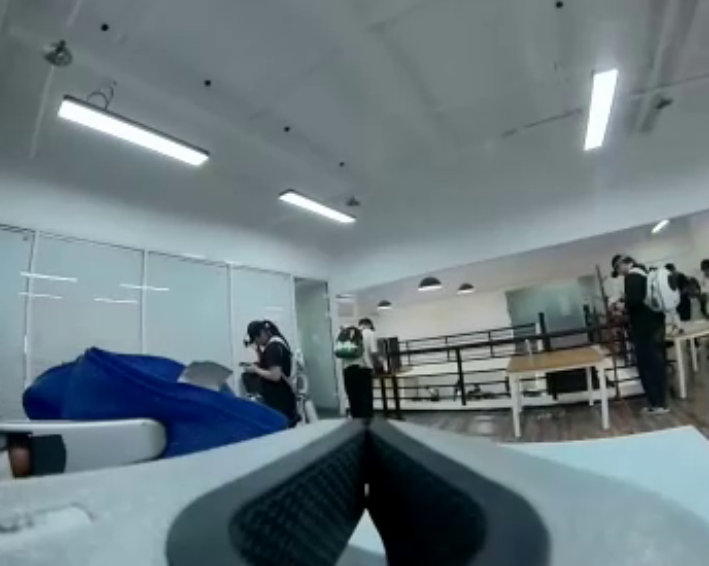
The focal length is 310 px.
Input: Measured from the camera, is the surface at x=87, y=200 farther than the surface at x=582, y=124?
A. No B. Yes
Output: A
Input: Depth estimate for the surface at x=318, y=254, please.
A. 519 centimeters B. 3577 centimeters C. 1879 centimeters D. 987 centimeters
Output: A
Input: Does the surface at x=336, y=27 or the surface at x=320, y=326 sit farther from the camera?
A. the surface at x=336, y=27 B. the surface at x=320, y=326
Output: B
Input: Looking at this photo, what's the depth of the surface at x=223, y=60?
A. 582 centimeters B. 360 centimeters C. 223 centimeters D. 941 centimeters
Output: C
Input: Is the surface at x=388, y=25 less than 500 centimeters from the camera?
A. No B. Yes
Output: B
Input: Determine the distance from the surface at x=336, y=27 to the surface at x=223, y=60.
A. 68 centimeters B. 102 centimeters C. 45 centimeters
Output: B
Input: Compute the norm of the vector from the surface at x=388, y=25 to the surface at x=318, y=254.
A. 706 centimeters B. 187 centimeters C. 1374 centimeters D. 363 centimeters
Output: D
